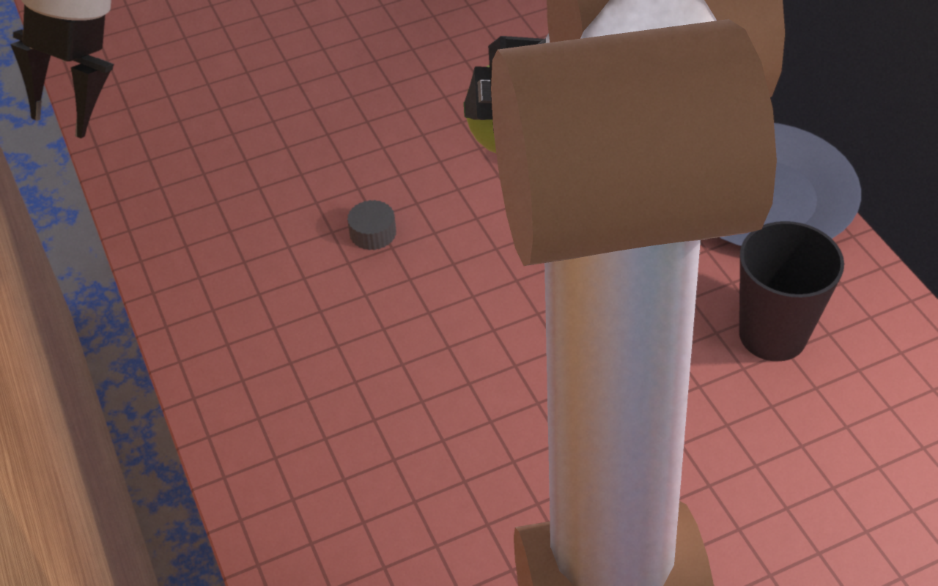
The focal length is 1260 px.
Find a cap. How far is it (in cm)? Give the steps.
Location: (371, 225)
Edges: (349, 227), (395, 222)
Apparent span = sqrt((395 - 349)^2 + (227 - 222)^2) = 46 px
Physical span: about 4.4 cm
Depth = focal length * physical span / apparent span = 1260 * 4.4 / 46 = 120.5 cm
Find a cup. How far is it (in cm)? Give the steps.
Location: (788, 271)
Edges: (747, 349), (808, 226)
Apparent span = sqrt((808 - 747)^2 + (349 - 226)^2) = 137 px
Physical span: about 12.1 cm
Depth = focal length * physical span / apparent span = 1260 * 12.1 / 137 = 111.3 cm
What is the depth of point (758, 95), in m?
0.537
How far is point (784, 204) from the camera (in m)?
1.235
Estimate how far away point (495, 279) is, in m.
1.188
